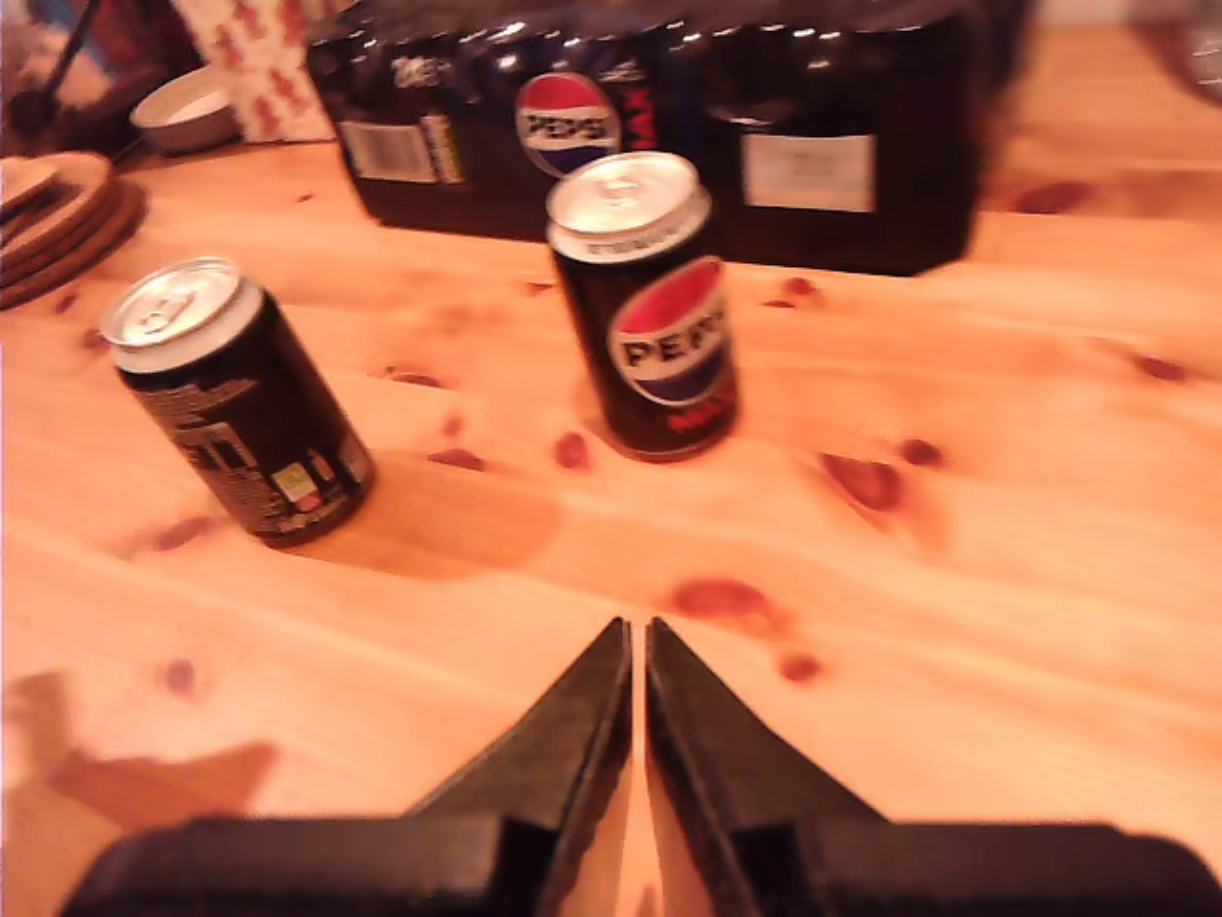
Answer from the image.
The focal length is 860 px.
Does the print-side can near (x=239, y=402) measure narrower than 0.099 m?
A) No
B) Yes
B
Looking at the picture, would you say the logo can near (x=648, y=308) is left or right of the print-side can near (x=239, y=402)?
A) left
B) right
B
